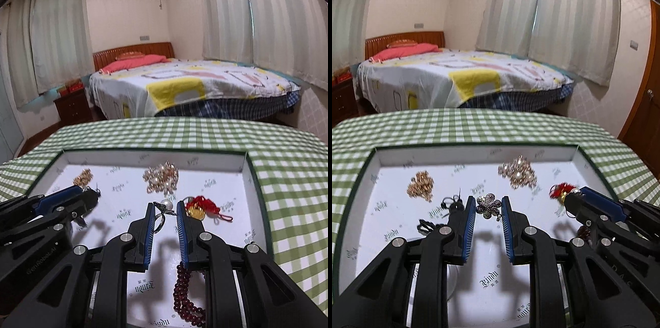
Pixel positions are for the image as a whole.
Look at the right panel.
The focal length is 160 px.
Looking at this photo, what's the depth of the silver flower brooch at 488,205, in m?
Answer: 0.125 metres
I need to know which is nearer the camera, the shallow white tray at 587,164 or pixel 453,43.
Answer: the shallow white tray at 587,164
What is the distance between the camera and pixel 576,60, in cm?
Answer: 113.8 centimetres
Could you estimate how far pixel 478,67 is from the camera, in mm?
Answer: 513 millimetres
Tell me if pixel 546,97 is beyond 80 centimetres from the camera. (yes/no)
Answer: yes
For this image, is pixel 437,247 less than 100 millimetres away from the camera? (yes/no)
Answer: yes
